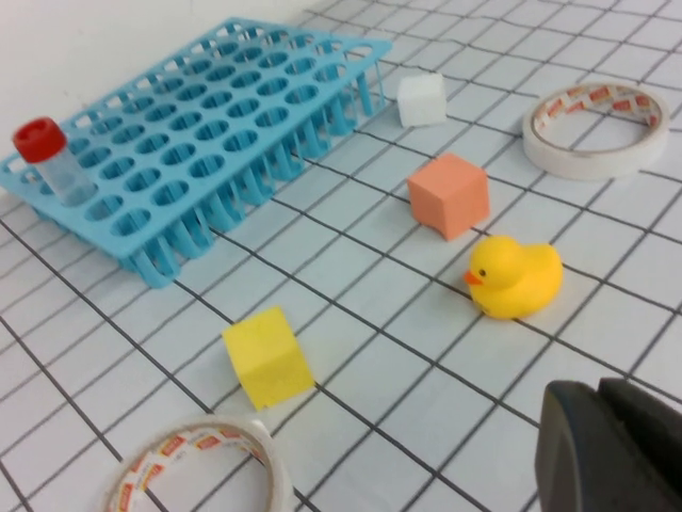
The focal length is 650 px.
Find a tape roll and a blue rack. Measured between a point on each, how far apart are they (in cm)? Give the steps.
Tape roll: pixel (626, 100), depth ≈ 46.9 cm
Blue rack: pixel (190, 144), depth ≈ 47.9 cm
Difference in the image plane ≈ 31.7 cm
Depth difference = 47.9 - 46.9 = 1.0 cm
Straight-line distance = √(difference in the image plane² + depth difference²) = √(31.7² + 1.0²) = 31.7 cm
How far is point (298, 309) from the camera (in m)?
0.398
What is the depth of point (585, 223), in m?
0.399
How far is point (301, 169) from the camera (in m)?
0.511
